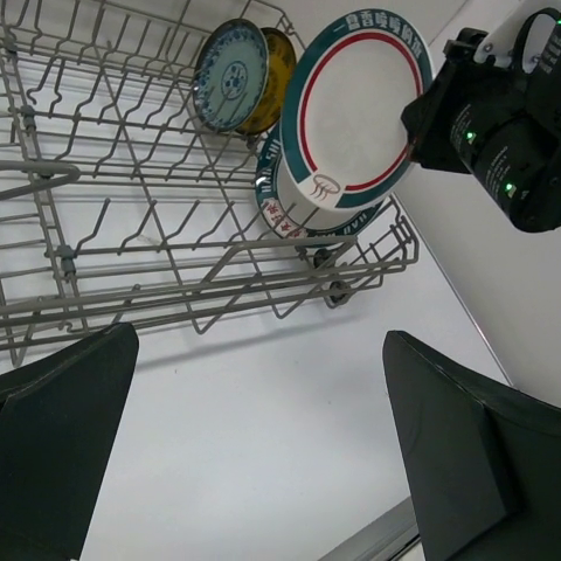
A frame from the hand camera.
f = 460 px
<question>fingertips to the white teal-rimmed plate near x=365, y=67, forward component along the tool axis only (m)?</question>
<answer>0.391m</answer>
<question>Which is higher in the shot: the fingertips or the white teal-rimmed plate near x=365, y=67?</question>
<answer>the white teal-rimmed plate near x=365, y=67</answer>
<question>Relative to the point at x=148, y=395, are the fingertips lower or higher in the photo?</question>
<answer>higher</answer>
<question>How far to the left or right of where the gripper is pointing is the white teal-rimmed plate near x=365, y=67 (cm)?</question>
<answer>9.5cm to the right</answer>
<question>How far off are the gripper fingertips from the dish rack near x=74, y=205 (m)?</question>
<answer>0.423m</answer>
